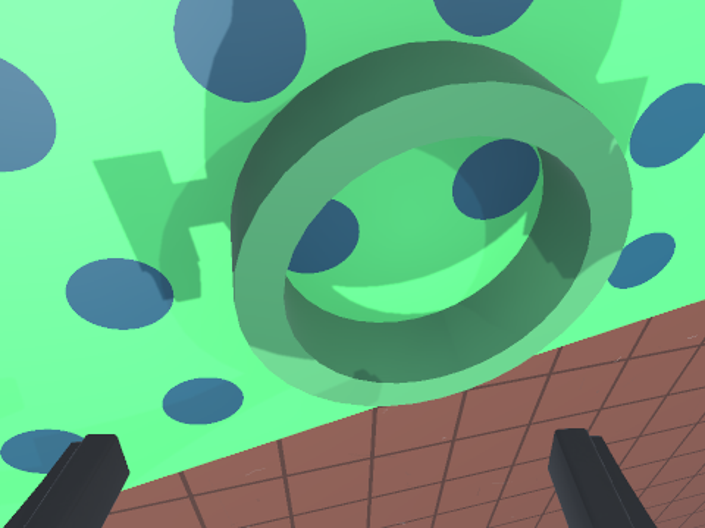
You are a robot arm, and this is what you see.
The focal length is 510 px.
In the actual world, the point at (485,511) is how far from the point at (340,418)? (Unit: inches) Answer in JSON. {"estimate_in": 5.7}
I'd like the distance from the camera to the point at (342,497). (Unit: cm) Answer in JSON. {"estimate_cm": 23.4}
